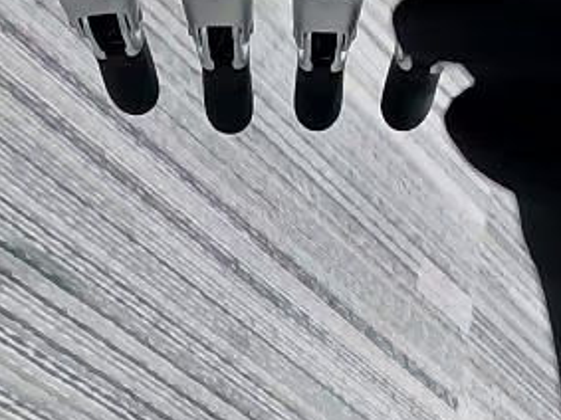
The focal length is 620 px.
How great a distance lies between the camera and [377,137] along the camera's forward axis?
21.12 inches

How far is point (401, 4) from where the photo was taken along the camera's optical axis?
0.234ft

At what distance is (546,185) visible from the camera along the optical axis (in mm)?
64

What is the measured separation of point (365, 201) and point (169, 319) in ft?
0.703

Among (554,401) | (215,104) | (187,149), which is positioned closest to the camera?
(215,104)

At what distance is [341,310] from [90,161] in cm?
19.7

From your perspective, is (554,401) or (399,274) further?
(554,401)

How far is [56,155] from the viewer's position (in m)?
0.328

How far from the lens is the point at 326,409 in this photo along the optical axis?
0.386m

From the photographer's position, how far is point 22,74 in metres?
0.332

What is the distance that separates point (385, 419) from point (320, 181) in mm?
176

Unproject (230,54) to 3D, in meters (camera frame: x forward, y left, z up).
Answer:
(0.164, 0.013, 0.040)

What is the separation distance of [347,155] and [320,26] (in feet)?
1.129

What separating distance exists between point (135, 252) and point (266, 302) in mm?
93

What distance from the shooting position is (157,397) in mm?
315

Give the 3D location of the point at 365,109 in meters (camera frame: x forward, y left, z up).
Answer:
(0.537, -0.072, 0.085)

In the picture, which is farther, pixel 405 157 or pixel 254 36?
pixel 405 157

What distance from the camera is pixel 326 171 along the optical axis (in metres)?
0.473

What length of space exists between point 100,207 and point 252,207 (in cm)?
11.0

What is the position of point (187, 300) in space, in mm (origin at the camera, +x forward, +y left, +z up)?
(349, 53, -52)

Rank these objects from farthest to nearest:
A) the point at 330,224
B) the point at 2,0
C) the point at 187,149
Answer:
the point at 330,224, the point at 187,149, the point at 2,0

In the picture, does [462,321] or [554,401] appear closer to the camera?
[462,321]

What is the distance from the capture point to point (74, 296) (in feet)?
1.002
